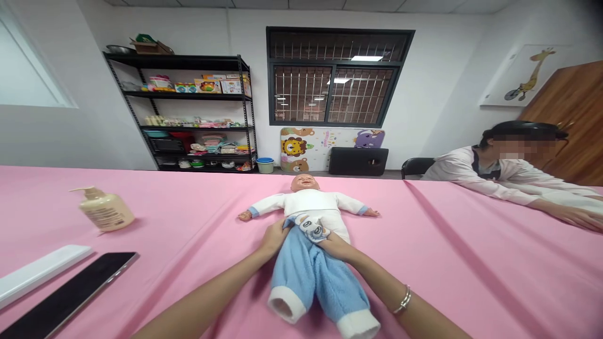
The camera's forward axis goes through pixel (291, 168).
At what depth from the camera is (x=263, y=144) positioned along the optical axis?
7.818 feet

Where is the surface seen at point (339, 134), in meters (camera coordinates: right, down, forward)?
(0.750, -0.711, 2.355)

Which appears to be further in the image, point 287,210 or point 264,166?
point 264,166

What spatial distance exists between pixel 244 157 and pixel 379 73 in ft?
7.859

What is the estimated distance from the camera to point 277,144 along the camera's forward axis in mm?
2303

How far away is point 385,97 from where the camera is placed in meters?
2.145

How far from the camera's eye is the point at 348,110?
7.889ft

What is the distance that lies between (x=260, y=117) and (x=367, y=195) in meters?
2.046

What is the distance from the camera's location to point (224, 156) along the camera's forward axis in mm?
2326

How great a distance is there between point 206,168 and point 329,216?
257.1 cm

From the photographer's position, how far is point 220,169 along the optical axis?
2.427 meters

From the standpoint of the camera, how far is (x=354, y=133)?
2370mm

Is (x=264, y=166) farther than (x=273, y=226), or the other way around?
(x=264, y=166)

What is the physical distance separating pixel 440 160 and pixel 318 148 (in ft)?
4.775

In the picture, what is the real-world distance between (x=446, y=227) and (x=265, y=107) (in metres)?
2.285

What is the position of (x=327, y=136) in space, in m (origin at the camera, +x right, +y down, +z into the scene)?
(0.562, -0.668, 2.321)

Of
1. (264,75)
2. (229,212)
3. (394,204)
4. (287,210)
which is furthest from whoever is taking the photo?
(264,75)

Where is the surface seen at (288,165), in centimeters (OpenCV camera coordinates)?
(-4.0, -7.7, 236.3)

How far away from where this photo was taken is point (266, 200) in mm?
522

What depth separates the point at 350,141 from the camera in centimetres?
239.6

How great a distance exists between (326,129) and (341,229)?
7.169 ft

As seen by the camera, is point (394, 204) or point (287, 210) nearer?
point (287, 210)

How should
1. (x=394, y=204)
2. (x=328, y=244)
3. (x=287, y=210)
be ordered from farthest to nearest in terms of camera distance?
(x=394, y=204)
(x=287, y=210)
(x=328, y=244)
